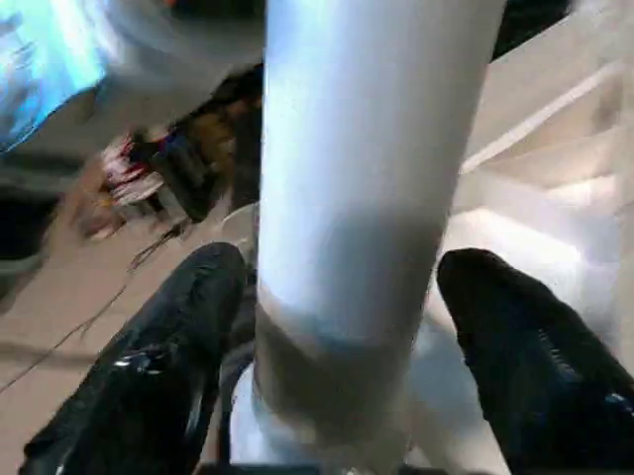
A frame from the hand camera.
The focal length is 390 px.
Operator: Please give distance of the surface at <335, 266> from the tube at <368, 178>. Answer 'missing' if you can't see it.
Robot: Around 1.7 cm.
Operator: At what distance from the camera does the surface at <410, 66> appear?
Robot: It's 6.2 cm away.
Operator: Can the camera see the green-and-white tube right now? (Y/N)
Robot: N.
